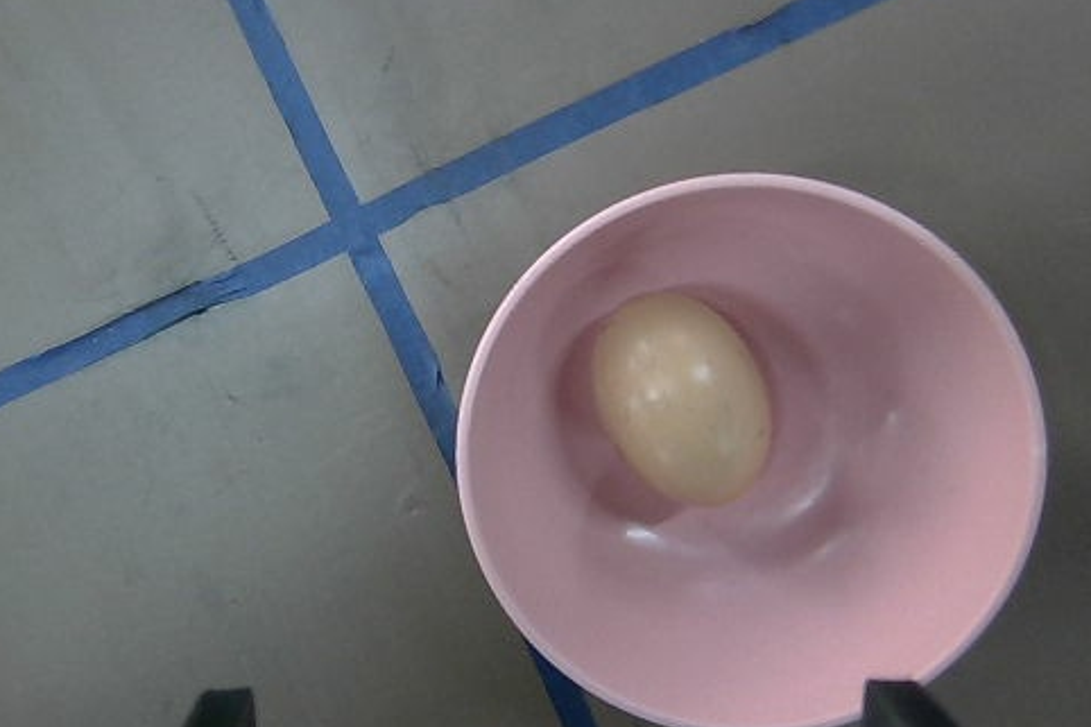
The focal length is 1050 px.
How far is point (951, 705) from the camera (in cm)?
30.1
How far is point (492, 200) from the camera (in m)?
0.30
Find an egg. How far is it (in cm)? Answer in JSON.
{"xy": [682, 402], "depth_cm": 26.6}
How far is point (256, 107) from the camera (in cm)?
30.9
